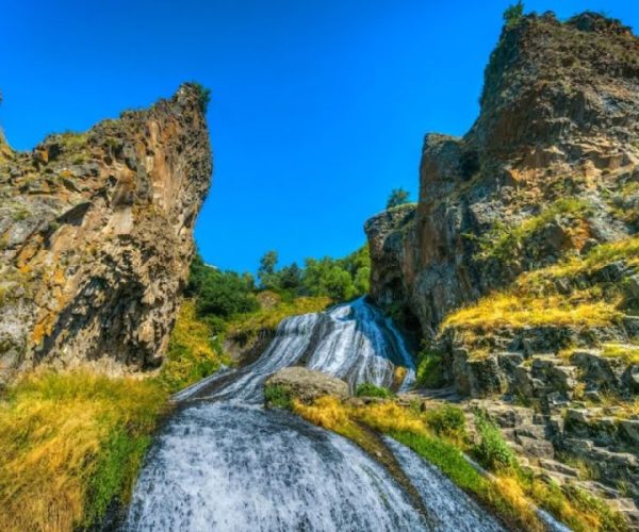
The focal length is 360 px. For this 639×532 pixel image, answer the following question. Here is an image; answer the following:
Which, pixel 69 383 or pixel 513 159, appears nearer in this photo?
pixel 69 383

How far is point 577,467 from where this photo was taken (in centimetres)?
895

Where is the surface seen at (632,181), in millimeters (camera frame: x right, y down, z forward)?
(15604, -4227, 18078)

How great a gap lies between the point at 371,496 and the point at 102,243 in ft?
49.0

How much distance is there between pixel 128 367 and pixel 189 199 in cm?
1395

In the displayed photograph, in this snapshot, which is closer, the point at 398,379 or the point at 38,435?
the point at 38,435

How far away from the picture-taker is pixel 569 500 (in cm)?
826

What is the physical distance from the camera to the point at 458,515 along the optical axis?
7.59 meters

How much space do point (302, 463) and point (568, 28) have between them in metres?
33.5

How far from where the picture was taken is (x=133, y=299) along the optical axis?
66.3 feet

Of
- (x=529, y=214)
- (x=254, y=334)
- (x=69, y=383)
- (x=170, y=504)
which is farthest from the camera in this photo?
(x=254, y=334)

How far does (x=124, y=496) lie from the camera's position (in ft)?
21.0

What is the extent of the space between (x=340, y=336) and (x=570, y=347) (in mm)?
18032

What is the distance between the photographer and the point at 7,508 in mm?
5246

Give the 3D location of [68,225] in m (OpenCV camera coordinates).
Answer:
(-10.02, -1.64, 14.46)

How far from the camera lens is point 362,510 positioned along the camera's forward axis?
7125 mm

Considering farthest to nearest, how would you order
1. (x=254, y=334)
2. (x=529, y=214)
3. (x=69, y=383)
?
(x=254, y=334) → (x=529, y=214) → (x=69, y=383)

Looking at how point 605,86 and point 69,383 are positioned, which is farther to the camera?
point 605,86

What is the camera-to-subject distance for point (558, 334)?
12047 mm

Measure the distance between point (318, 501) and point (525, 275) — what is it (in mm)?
15160

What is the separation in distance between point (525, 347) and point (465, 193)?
14.5 metres

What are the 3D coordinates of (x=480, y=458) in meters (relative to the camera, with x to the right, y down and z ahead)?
(4.46, 5.31, 10.01)

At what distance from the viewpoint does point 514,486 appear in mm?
8594
